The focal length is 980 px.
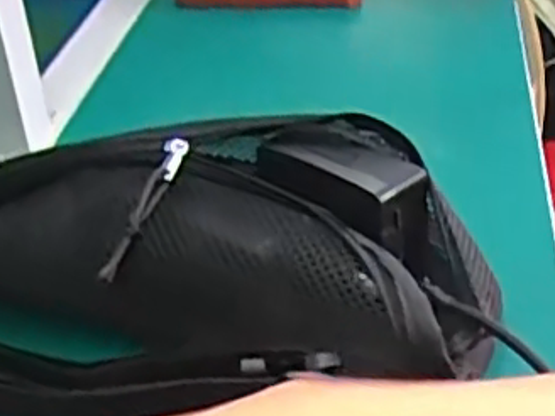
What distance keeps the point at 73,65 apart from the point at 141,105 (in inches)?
9.61

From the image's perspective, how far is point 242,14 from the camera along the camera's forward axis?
2.521ft

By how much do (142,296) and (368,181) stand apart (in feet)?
0.366

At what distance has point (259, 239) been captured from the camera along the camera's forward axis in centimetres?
42.2

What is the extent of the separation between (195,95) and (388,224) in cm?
42.4

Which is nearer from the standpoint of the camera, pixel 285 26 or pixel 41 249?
pixel 41 249

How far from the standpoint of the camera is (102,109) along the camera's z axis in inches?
31.86

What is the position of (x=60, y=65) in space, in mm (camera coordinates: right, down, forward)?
(-216, -142, 1029)

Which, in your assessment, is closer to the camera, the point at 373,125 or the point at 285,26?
the point at 373,125

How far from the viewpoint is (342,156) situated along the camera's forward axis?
43.7 cm

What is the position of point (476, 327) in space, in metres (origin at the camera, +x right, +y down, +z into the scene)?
(0.084, 0.051, 0.411)

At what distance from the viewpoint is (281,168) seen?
44.3cm

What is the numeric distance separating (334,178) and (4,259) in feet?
0.517

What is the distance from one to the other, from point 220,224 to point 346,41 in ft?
1.259

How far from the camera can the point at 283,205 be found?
1.391 feet

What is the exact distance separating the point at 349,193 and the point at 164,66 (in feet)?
1.321

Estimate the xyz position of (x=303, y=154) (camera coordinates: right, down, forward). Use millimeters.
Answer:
(12, -24, 441)

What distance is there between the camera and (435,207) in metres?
0.429

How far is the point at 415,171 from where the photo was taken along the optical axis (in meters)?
0.426

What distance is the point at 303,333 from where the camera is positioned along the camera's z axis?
411 millimetres
